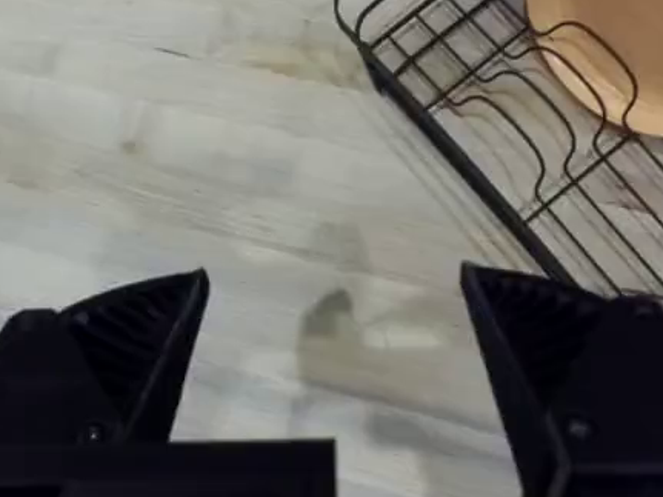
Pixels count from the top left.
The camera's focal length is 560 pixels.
Query: how far between the spot at (299, 219) and the spot at (399, 374)
Give it in metres. Return JSON.
Result: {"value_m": 0.138}
Query: Distance of the spot at (299, 219) from camera < 0.3 m? Return JSON.
Result: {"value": false}
Query: camera to the spot at (542, 57) distance pls
Give it in metres. Return JSON.
Result: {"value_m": 0.427}
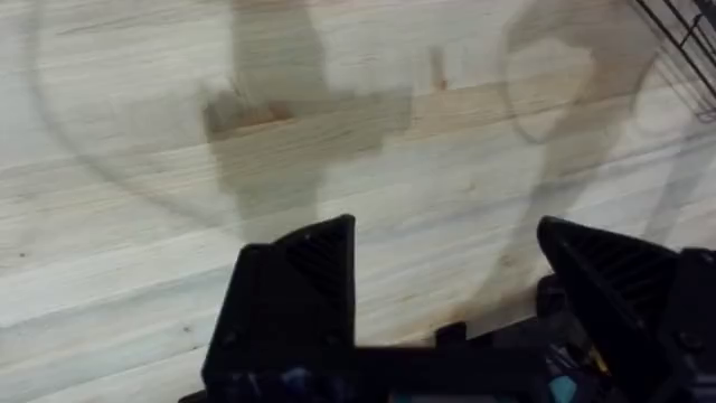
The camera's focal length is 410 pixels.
Query: how far between the spot at (241, 223) and the spot at (403, 105)
Give it in metres. Return JSON.
Result: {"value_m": 0.203}
Query: Distance of the spot at (274, 195) from camera < 0.59 m? Return JSON.
Result: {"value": true}
Query: camera to the spot at (591, 199) distance pls
Give it in metres. Return JSON.
Result: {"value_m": 0.566}
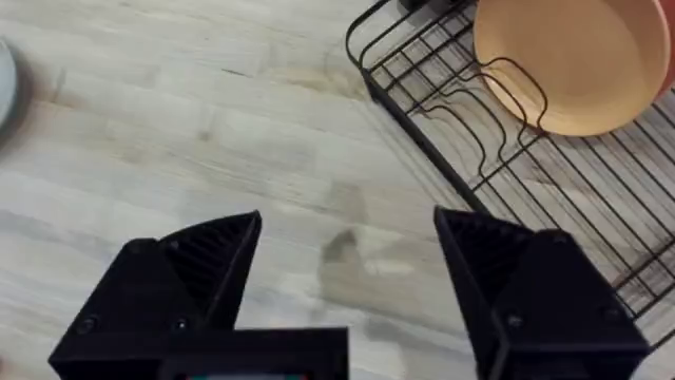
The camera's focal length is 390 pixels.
Query: how far between the spot at (154, 58) and the spot at (222, 118)
Give it in metres. Return JSON.
Result: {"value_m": 0.120}
Query: Distance of the spot at (53, 33) from camera < 0.23 m? Return JSON.
Result: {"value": false}
Query: camera to the spot at (222, 118) distance pls
Give it in metres. Return JSON.
Result: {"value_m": 0.457}
